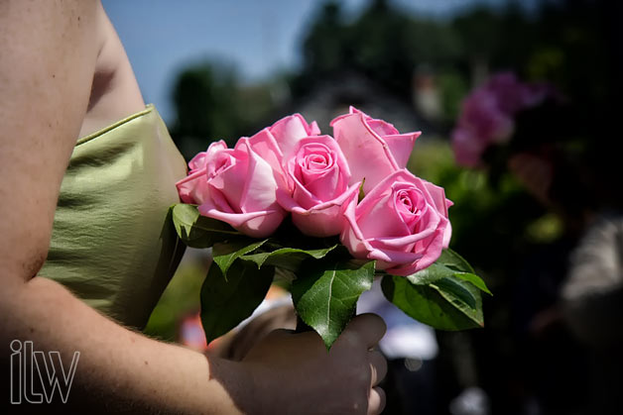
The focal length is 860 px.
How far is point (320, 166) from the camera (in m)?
0.546
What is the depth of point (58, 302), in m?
0.488
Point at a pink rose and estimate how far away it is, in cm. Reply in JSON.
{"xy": [399, 224], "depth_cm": 53.9}
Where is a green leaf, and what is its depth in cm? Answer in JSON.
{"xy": [436, 301], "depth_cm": 60.2}
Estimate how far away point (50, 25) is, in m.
0.497
